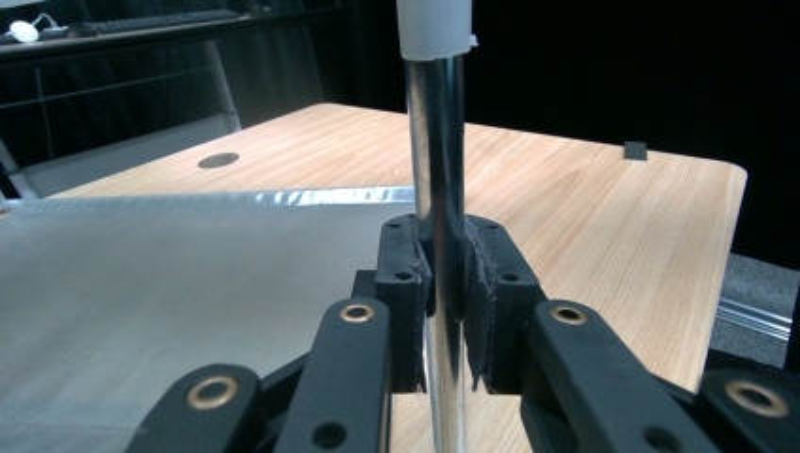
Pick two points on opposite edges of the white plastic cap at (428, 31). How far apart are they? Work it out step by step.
Real size ~ 1.3 cm
Endpoints: (399, 31), (470, 31)
Size in pixels = 470 - 399 = 71 px
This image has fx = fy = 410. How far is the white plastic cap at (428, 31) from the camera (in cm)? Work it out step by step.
Distance = focal length * real size / size in pixels = 410 * 1.3 / 71 = 7.5 cm
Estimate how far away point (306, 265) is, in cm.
30.5
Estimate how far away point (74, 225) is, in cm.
39.3
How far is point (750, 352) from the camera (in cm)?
93.3
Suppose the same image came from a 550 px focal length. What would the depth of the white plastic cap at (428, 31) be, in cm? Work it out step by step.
Distance = focal length * real size / size in pixels = 550 * 1.3 / 71 = 10.1 cm
